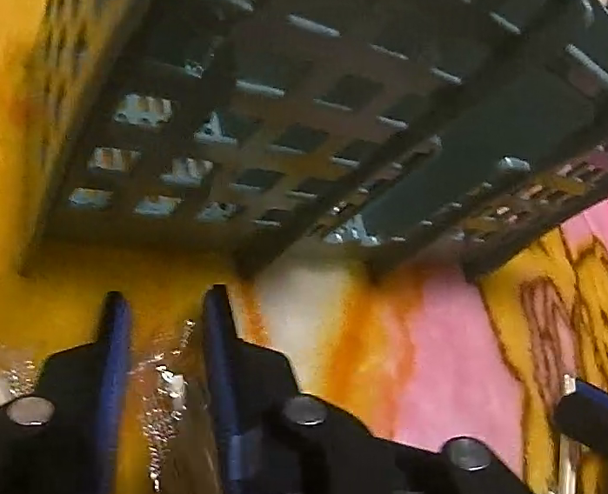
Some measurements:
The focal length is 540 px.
Weighing the dark green slotted utensil caddy near (297, 48) against pixel (408, 347) for camera distance, the nearer is the dark green slotted utensil caddy near (297, 48).
From the viewpoint of this photo, pixel (273, 418) is 3.2 inches away.
Measured from the camera, pixel (230, 415) is 3.2 inches away.
Pixel (90, 350) is at a depth of 3.6 inches.
Of pixel (372, 259) and pixel (10, 229), the one with the larger depth is pixel (372, 259).
The 3D distance between the dark green slotted utensil caddy near (297, 48) and pixel (409, 343) comes to 4.9 inches.
Pixel (409, 343) sits 6.8 inches from the camera.
Going straight from pixel (273, 418) to pixel (10, 229) covers 2.9 inches.
